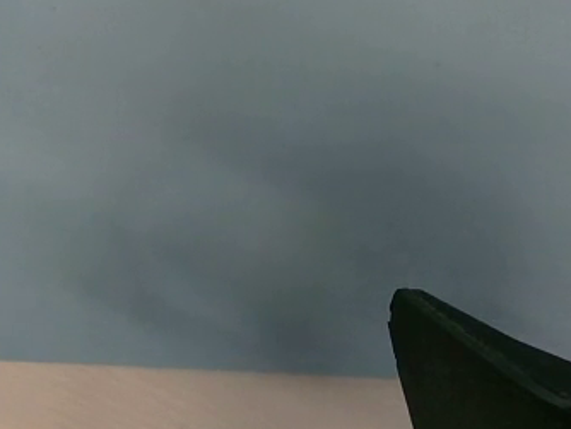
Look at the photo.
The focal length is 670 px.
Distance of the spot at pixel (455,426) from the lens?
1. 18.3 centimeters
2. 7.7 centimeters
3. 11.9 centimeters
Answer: 3. 11.9 centimeters
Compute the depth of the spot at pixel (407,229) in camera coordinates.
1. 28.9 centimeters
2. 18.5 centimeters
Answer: 2. 18.5 centimeters
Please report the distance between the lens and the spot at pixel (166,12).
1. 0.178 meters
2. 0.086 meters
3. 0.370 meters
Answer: 1. 0.178 meters
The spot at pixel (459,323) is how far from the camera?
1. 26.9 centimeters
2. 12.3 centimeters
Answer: 2. 12.3 centimeters
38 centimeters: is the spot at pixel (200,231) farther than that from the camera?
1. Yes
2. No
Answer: 2. No
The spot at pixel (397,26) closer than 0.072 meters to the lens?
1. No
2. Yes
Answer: 1. No
